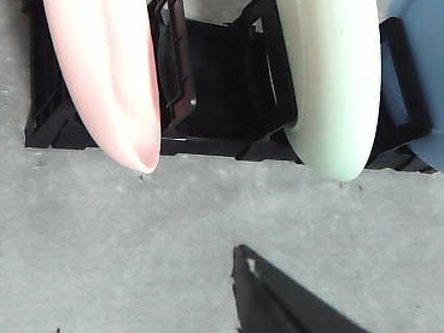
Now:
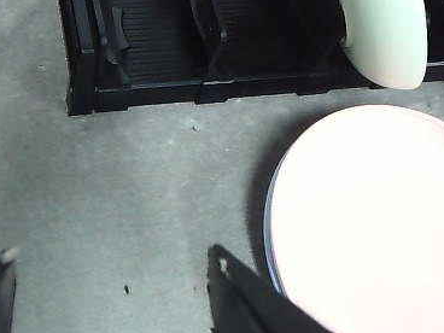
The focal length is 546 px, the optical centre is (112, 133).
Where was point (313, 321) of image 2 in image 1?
on the gripper
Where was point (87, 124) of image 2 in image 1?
[42, 159]
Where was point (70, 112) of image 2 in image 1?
[27, 144]
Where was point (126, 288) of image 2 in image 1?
[58, 332]
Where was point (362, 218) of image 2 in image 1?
hidden
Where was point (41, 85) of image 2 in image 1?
[2, 110]
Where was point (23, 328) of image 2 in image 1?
out of view
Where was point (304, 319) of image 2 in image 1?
on the gripper
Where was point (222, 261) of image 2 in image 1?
on the gripper
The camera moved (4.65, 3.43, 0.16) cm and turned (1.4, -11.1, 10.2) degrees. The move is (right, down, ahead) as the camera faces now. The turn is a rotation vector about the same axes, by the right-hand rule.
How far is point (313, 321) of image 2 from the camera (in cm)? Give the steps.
Same point in image 1: it moves with the camera, so can't triangulate
Estimated depth: about 8.8 cm
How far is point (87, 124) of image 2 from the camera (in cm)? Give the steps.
Same point in image 1: (42, 159)
Lens distortion: small
Without the rotation = (42, 159) rotated by (-1.4, 11.1, -10.2) degrees = (155, 175)
Parallax in x = 155 - 87 = 68 px
Pixels from centre = 155 - 112 = 43 px
Depth = (focal length * move right - pixels from centre * move ahead) / parallax = (546 * 4.65 - 43 * 0.16) / 68 = (2538.9 - 6.88) / 68 = 2532.02 / 68 = 37.2 cm
